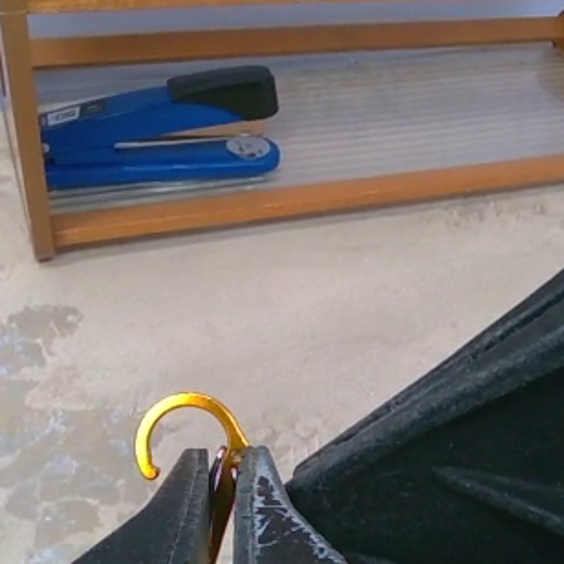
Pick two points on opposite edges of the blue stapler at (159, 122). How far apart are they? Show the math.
True size ~ 5.4 cm
Edge pixels: (156, 86), (165, 179)
Size in the image = sqrt((165 - 156)**2 + (179 - 86)**2) = 93 px
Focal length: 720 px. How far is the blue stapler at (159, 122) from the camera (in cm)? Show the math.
Depth = focal length * true size / size in the image = 720 * 5.4 / 93 = 41.8 cm
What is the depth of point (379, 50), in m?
0.585
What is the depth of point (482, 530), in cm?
11.4
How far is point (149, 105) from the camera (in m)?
0.418
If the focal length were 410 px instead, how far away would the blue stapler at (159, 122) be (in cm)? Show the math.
Depth = focal length * true size / size in the image = 410 * 5.4 / 93 = 23.8 cm
